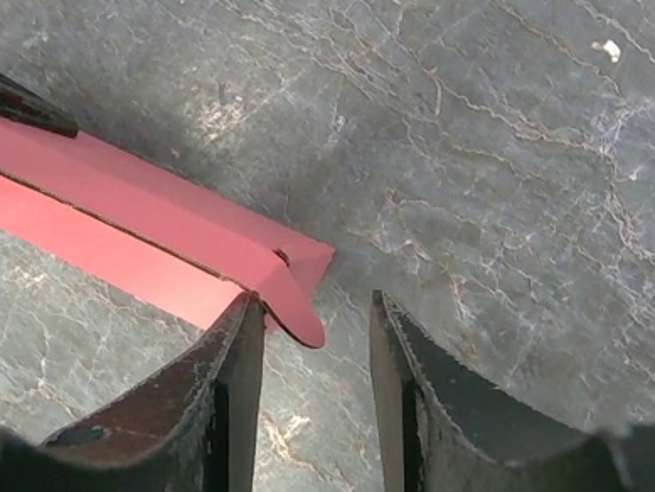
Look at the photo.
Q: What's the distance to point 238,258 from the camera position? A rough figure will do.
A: The distance between the lens and point 238,258 is 6 inches.
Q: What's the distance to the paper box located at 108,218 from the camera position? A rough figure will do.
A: The distance between the lens and the paper box located at 108,218 is 6 inches.
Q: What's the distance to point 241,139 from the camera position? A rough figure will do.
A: The distance between the lens and point 241,139 is 10 inches.
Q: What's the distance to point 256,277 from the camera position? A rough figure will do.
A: The distance between the lens and point 256,277 is 6 inches.
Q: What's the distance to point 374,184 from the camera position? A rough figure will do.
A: The distance between the lens and point 374,184 is 10 inches.
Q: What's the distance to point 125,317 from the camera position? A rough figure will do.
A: The distance between the lens and point 125,317 is 10 inches.
